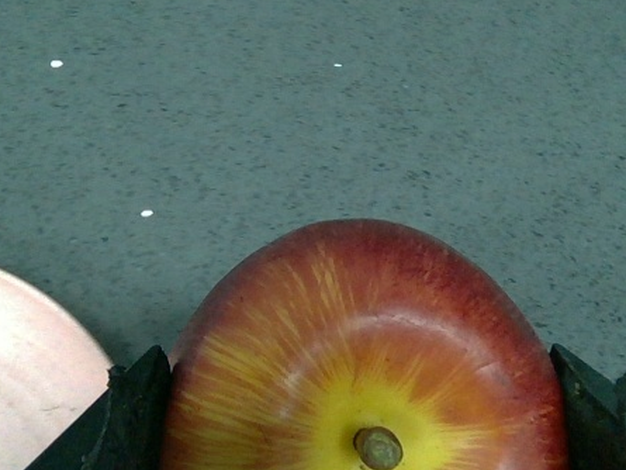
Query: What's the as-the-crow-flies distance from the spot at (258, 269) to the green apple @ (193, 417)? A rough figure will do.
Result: No green apple in this image.
